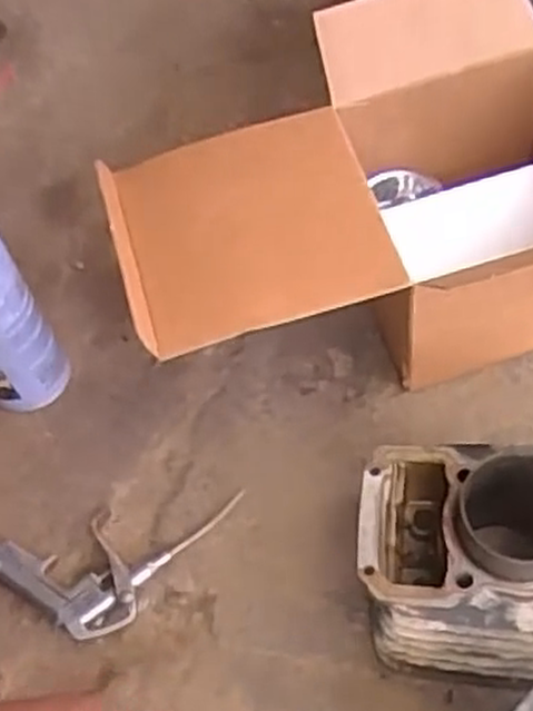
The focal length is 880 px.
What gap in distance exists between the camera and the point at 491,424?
60.3 cm

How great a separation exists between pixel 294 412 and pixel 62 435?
170 millimetres

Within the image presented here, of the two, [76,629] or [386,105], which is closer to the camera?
[76,629]

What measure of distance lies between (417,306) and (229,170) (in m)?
0.15

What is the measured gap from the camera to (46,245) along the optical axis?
751 millimetres

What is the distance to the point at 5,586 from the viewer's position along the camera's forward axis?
1.882 feet

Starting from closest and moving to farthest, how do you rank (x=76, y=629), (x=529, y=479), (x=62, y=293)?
(x=529, y=479), (x=76, y=629), (x=62, y=293)

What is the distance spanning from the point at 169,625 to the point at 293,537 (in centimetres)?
9.8

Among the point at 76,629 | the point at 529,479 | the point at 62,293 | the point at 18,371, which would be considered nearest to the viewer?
the point at 529,479

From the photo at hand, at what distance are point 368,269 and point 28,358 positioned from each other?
0.24 m

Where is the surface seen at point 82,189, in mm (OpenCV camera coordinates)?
(-149, -132, 750)

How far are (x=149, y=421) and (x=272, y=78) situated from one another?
0.36 metres

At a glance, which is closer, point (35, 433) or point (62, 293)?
point (35, 433)

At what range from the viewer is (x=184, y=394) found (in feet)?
2.09

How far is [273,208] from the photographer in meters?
0.56

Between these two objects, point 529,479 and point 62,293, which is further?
point 62,293

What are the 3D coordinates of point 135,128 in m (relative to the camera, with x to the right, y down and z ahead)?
(-0.116, -0.200, 0.829)

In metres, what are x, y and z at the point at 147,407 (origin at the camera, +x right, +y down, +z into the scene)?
(-0.086, 0.039, 0.646)

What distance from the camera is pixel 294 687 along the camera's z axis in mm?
506

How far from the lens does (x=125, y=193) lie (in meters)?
0.60

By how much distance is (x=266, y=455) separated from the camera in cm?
60.6

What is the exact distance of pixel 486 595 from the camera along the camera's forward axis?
1.512 feet

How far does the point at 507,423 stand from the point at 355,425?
10.6 cm
